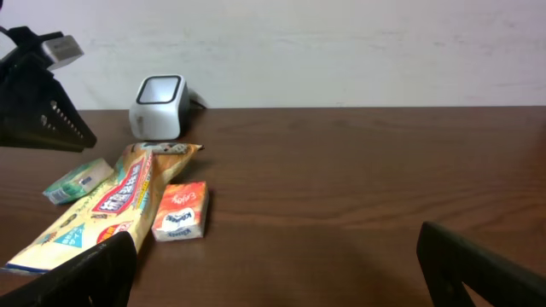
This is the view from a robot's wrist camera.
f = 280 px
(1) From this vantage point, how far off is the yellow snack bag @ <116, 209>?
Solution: 0.302 metres
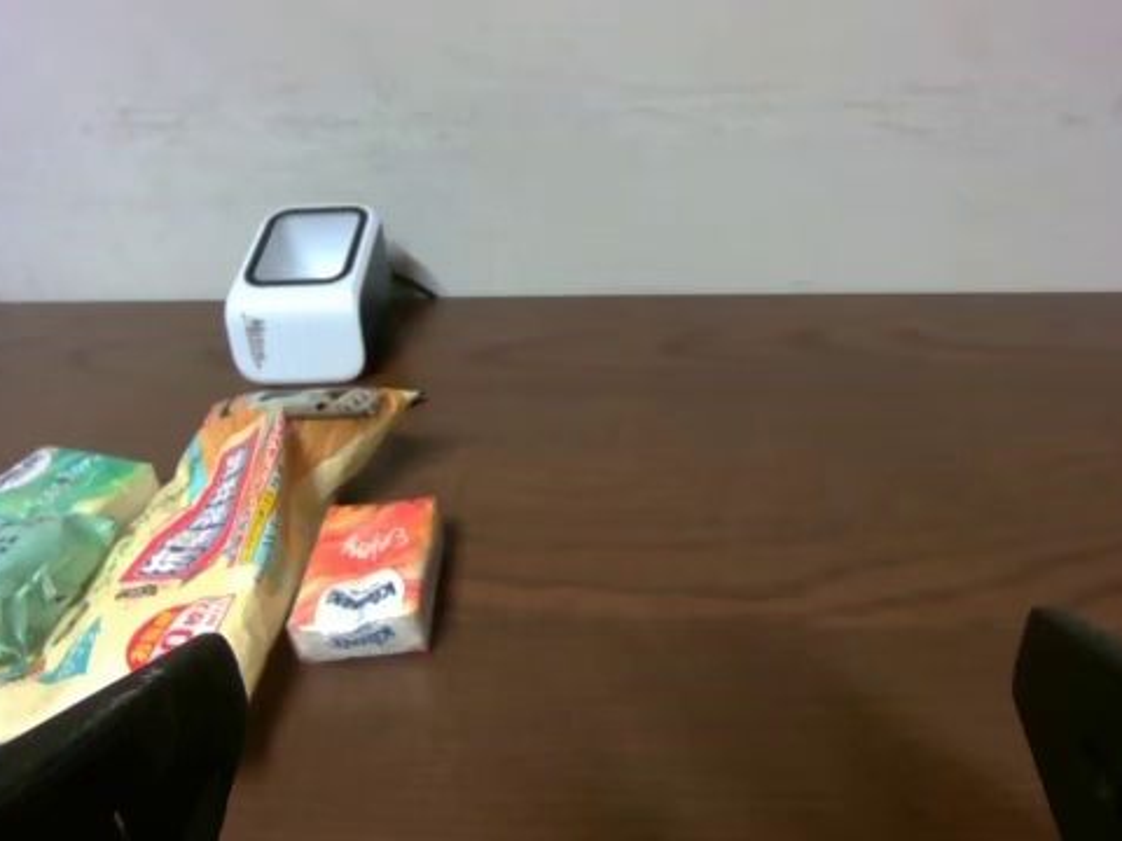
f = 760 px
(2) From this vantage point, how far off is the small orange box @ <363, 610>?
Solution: 0.289 metres
